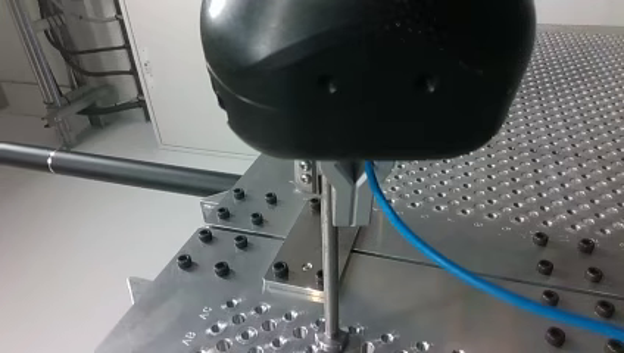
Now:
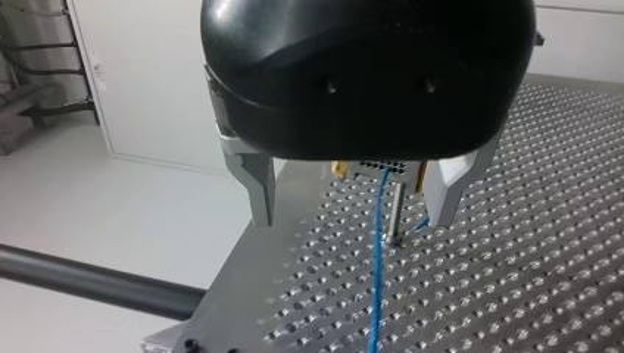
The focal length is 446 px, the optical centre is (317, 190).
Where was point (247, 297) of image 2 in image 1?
[276, 169]
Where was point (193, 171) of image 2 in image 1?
[234, 158]
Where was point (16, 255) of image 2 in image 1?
[96, 158]
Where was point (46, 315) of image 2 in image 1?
[106, 280]
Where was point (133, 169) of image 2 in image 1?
[180, 158]
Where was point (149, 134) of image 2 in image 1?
[193, 124]
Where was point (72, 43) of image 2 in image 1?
[124, 46]
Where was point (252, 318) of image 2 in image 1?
[280, 179]
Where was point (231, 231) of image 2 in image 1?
hidden
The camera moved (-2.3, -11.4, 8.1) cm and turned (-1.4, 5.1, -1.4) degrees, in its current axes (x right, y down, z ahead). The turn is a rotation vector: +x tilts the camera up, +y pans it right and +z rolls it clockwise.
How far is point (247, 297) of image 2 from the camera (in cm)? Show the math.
Match in image 1: (276, 169)
Lens distortion: small
With the camera's turn undone = (276, 169) rotated by (1.4, -5.1, 1.4) degrees = (236, 156)
Disparity in y = 156 − 297 = -141 px
Pixels from centre = 156 − 190 = -34 px
Depth = (focal length × move down − pixels from centre × move ahead) / disparity = (446 × (-11.4) − (-34) × 8.1) / (-141) = (-5084.4 − (-275.4)) / (-141) = -4809 / (-141) = 34.1 cm
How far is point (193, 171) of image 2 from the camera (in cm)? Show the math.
Match in image 1: (234, 158)
Lens distortion: small
With the camera's turn undone = (234, 158) rotated by (1.4, -5.1, 1.4) degrees = (193, 144)
Disparity in y = 144 − 171 = -27 px
Pixels from centre = 144 − 190 = -46 px
Depth = (focal length × move down − pixels from centre × move ahead) / disparity = (446 × (-11.4) − (-46) × 8.1) / (-27) = (-5084.4 − (-372.6)) / (-27) = -4711.8 / (-27) = 174.5 cm
